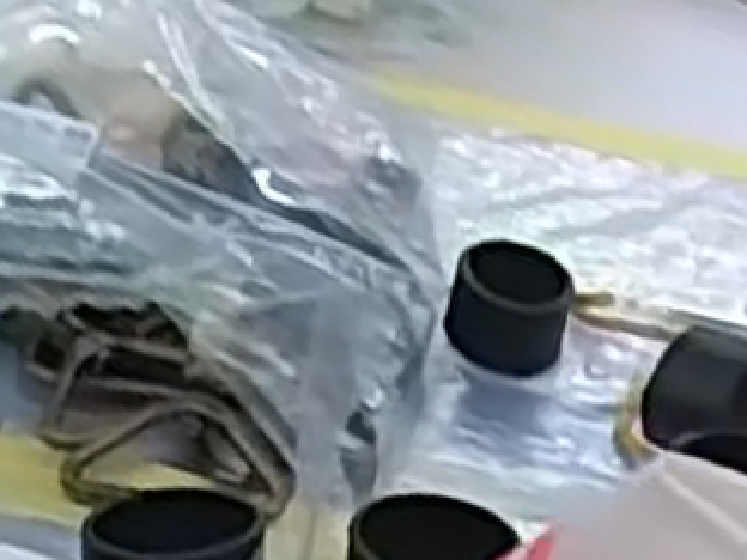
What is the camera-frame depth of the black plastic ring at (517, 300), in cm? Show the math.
Opposite edges: (526, 244), (493, 373)
Physical span across the line of sight ≈ 3.0 cm
Span in pixels = √((526 - 493)² + (373 - 244)²) = 133 px
Focal length ≈ 1900 px
Depth = focal length · physical span / span in pixels = 1900 · 3.0 / 133 = 42.9 cm
